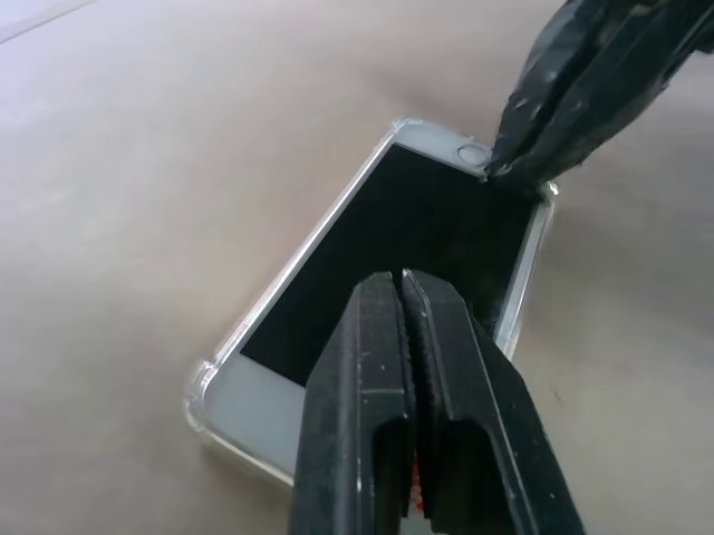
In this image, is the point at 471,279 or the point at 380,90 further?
the point at 380,90

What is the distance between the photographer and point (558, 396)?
10.4 cm

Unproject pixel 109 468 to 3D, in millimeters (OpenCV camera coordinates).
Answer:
(-48, 39, 84)

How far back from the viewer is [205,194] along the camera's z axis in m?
0.13

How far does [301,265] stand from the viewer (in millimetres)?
117

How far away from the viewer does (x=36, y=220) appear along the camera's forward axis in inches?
4.71

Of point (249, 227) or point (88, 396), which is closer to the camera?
point (88, 396)

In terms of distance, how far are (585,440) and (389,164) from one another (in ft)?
0.31

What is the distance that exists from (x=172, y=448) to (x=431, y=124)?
0.13 metres

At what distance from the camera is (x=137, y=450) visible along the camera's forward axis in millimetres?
87

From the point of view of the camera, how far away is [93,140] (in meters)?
0.14

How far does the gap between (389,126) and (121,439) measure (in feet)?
0.42

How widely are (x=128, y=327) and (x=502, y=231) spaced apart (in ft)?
0.34

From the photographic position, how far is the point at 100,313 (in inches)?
4.16

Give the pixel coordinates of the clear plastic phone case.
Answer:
(201, 385)

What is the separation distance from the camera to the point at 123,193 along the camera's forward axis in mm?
130

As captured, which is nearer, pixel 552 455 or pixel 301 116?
pixel 552 455

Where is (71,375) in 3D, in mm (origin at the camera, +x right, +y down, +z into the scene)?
(-62, 23, 95)
